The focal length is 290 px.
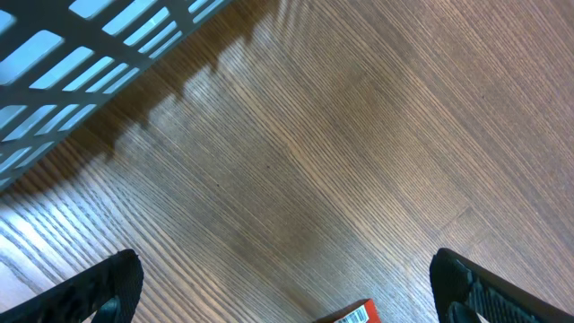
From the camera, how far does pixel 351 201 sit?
26.7cm

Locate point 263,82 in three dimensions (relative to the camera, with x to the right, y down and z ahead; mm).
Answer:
(-22, -68, 248)

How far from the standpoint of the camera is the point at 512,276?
295 millimetres

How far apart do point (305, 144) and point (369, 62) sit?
0.306 ft

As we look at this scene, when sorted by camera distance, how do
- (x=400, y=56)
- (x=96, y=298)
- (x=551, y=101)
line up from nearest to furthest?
1. (x=96, y=298)
2. (x=400, y=56)
3. (x=551, y=101)

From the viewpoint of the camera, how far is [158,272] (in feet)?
0.825

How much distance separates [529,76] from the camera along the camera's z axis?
0.911ft

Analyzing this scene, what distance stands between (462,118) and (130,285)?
292 millimetres

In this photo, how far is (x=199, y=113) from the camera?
0.244 m

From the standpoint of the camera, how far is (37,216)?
23.6cm

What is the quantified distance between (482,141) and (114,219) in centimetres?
34.2

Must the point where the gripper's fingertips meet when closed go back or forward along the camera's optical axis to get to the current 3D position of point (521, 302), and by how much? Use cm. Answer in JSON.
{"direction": "back", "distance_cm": 3.4}

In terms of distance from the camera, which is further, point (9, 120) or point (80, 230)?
point (80, 230)

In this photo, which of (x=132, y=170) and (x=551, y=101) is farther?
(x=551, y=101)

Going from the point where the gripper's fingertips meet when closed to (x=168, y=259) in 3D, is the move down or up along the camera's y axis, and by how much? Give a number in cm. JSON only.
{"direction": "down", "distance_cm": 5.1}

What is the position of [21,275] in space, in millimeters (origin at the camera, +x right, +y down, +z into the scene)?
(-222, 94, 239)

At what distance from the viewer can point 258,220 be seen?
258 millimetres

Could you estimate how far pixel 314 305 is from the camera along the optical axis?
0.271 metres

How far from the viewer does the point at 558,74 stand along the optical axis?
28.1 centimetres

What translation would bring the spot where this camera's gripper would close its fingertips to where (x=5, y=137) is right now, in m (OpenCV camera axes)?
(-0.143, -0.046, 0.052)

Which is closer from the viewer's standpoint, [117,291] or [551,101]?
[117,291]

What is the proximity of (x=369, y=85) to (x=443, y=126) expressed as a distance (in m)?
0.082

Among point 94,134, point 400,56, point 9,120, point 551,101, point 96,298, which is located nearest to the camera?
point 96,298

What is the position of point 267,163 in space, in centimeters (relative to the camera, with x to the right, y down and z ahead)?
(-1.9, 0.1, 25.4)

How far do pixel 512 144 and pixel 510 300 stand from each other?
28.2 centimetres

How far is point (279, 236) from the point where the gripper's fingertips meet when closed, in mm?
169

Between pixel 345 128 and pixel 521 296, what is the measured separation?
0.675 feet
